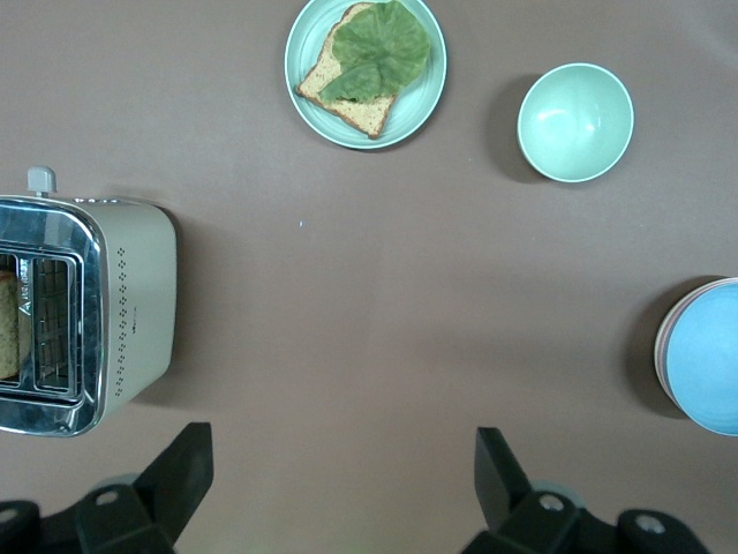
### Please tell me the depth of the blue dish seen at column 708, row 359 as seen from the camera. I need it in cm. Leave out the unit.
59.3

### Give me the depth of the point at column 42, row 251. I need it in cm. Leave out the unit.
44.3

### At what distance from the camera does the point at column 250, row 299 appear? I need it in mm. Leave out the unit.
623

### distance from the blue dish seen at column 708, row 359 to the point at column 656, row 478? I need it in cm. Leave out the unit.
19.3

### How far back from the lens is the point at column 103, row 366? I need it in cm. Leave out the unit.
47.0

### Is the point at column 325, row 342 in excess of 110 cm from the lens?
no

